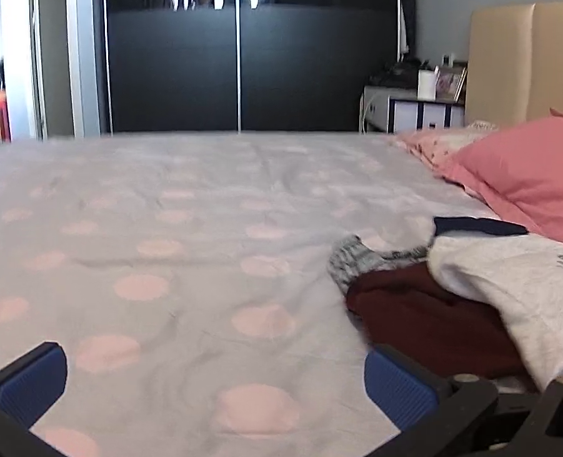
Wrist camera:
Q1. Tell me which of the point at x=99, y=200 and the point at x=325, y=72 is more distant from the lens.
A1. point at x=325, y=72

Q2. Could you estimate how far the point at x=50, y=64 is from the camera (m)? Just the number.
A2. 3.375

Q3. How far away from the viewer does the point at x=337, y=323 sit (m)? Just the number.
A3. 0.514

Q4. I want to know how far the point at x=295, y=276 is from the camera. Use m. Just the number.
A4. 0.618

